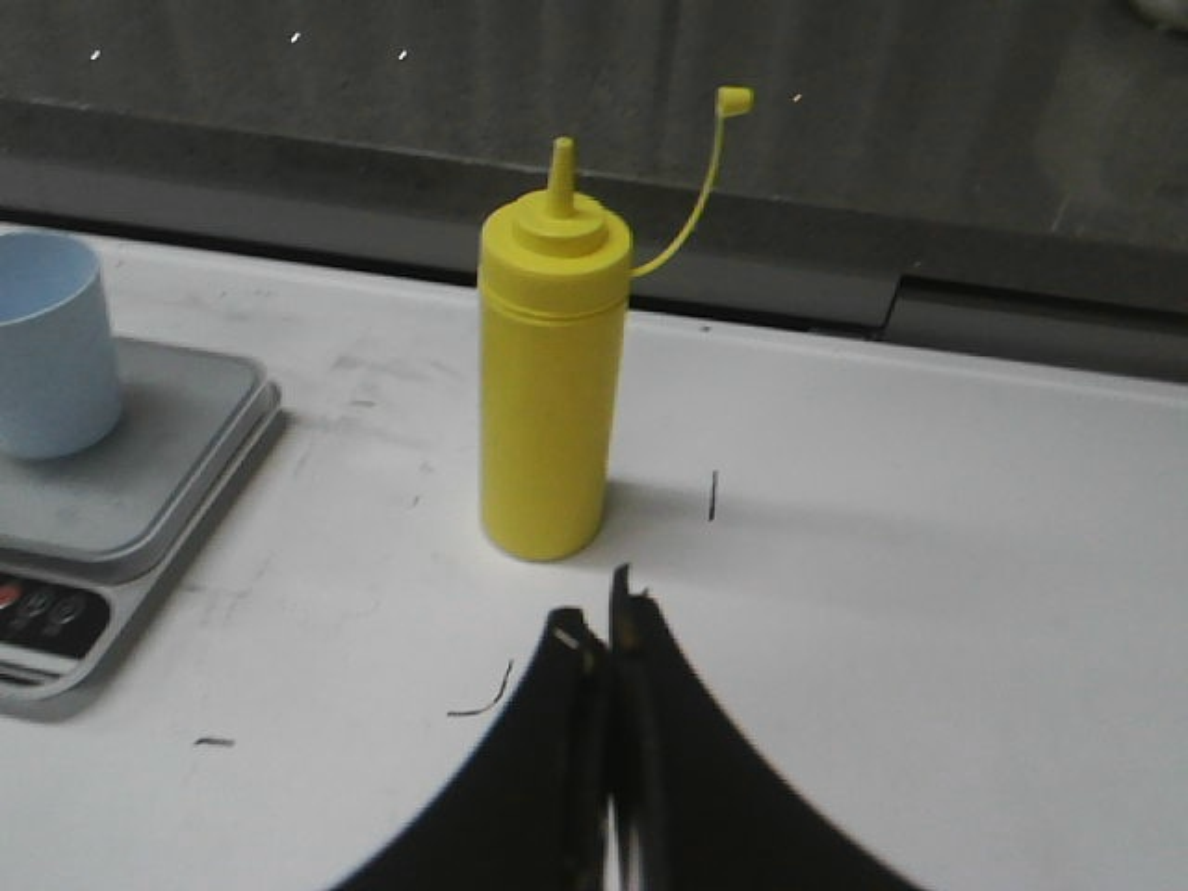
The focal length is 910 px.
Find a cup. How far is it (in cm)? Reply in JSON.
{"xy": [51, 344], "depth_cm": 38.5}
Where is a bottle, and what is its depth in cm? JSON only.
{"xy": [544, 381], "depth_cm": 36.8}
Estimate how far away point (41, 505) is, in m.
0.407
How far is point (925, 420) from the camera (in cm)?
55.4
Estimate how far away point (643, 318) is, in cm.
61.6
